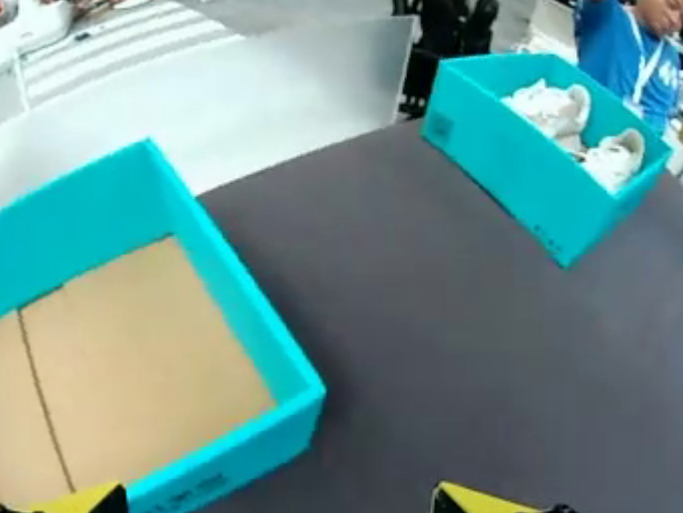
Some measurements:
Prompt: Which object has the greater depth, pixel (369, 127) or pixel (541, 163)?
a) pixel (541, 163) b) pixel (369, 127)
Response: b) pixel (369, 127)

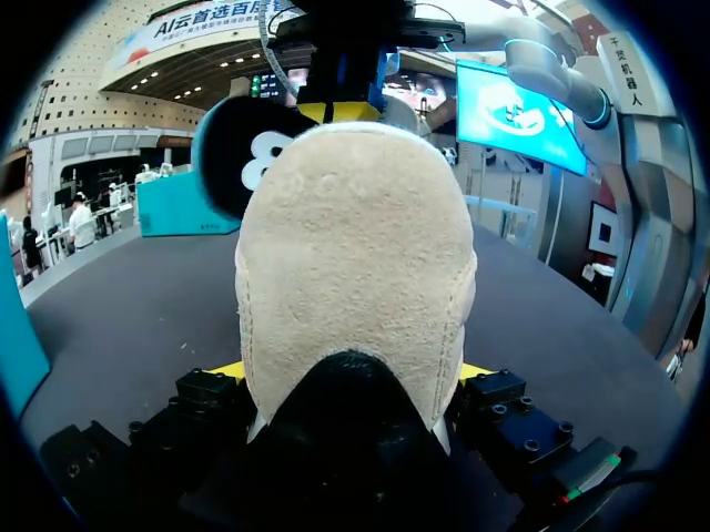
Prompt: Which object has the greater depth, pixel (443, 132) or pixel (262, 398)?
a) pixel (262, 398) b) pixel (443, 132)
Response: b) pixel (443, 132)

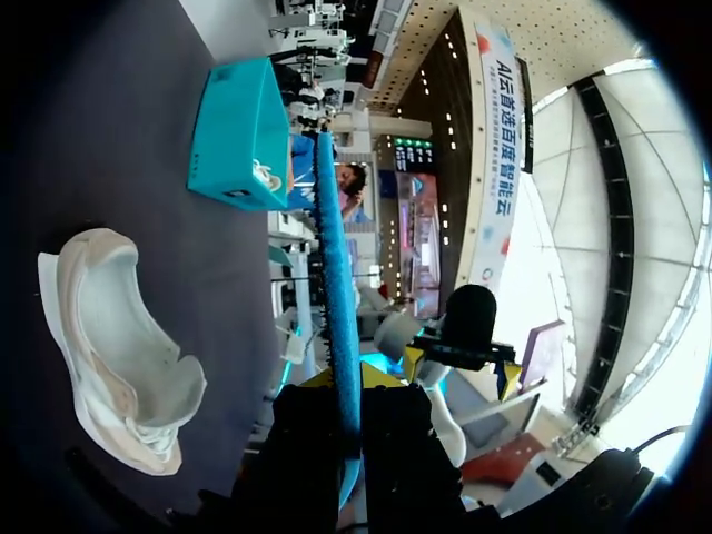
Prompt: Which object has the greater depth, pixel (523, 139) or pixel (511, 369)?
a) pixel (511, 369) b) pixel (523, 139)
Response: b) pixel (523, 139)

